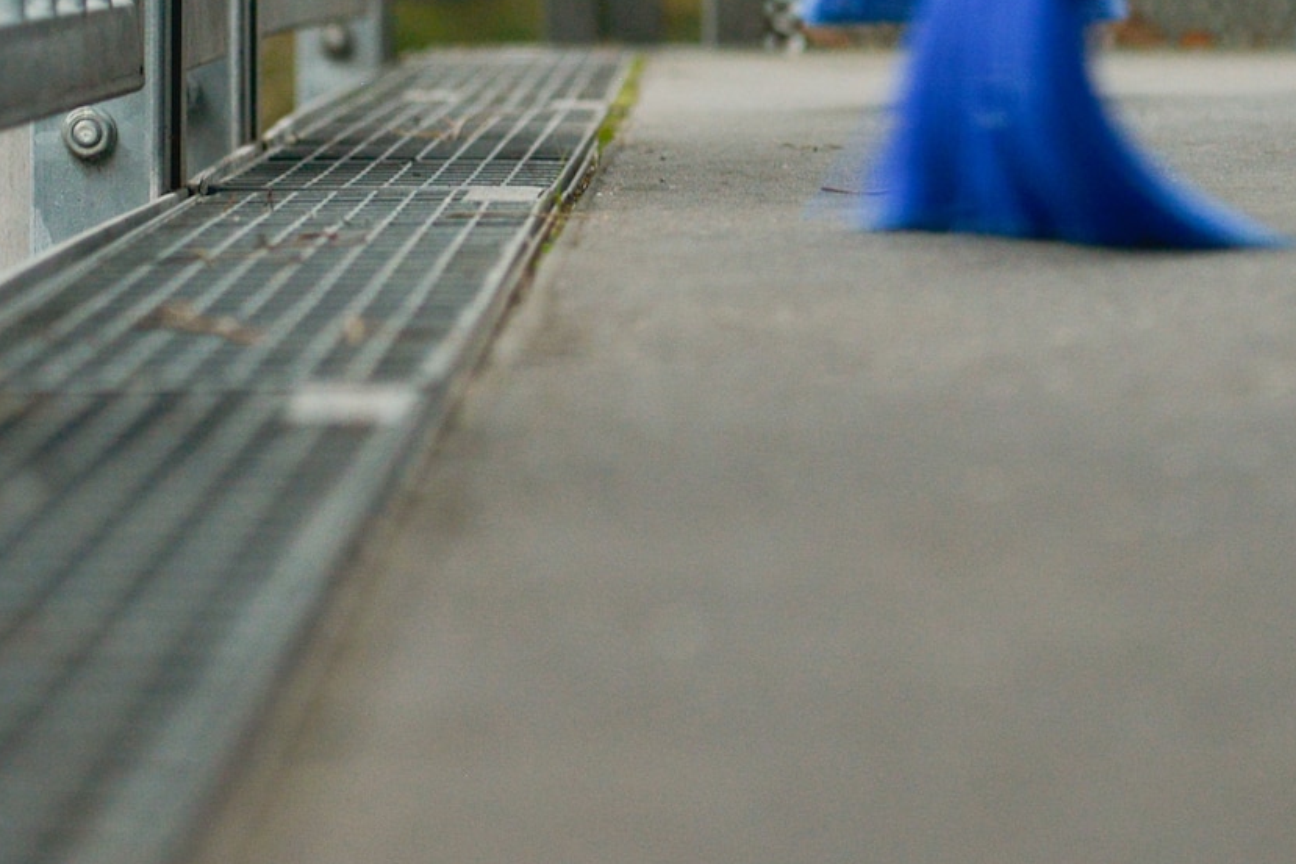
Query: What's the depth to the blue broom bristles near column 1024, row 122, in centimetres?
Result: 166.7 centimetres
